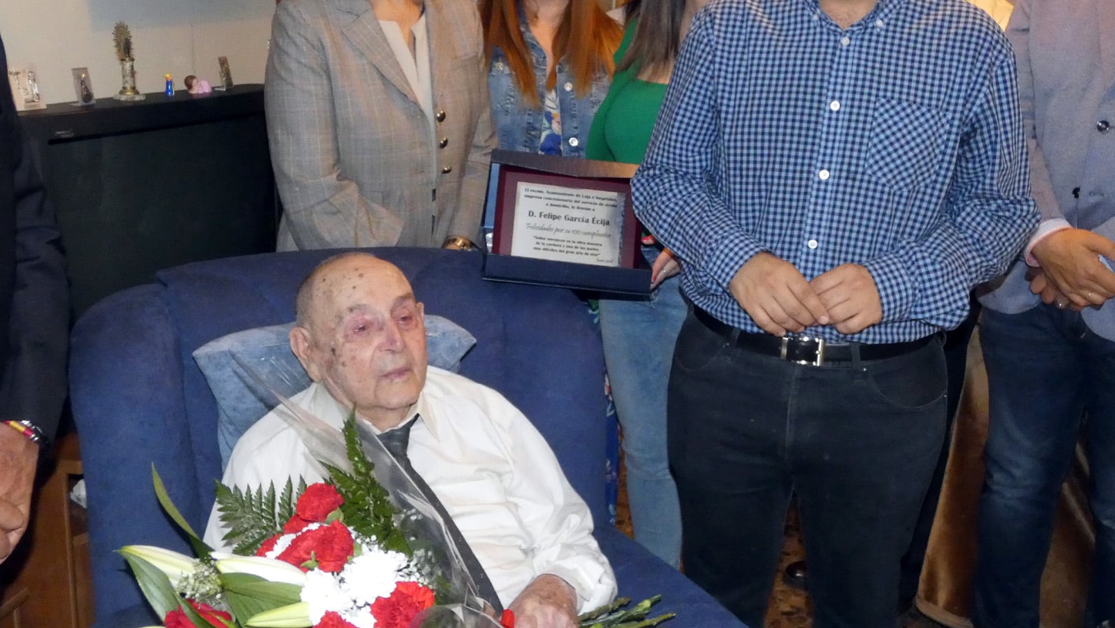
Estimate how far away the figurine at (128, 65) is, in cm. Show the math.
Opposite edges: (119, 21), (130, 99)
Real span ~ 16.7 cm
Span in pixels = sqrt((130 - 119)**2 + (99 - 21)**2) = 79 px
Focal length ~ 1180 px
Distance = focal length * real span / span in pixels = 1180 * 16.7 / 79 = 249.4 cm
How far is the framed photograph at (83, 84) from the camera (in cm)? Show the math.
Opposite edges: (80, 67), (86, 105)
Real span ~ 7.8 cm
Span in pixels = sqrt((86 - 80)**2 + (105 - 67)**2) = 38 px
Distance = focal length * real span / span in pixels = 1180 * 7.8 / 38 = 242.2 cm
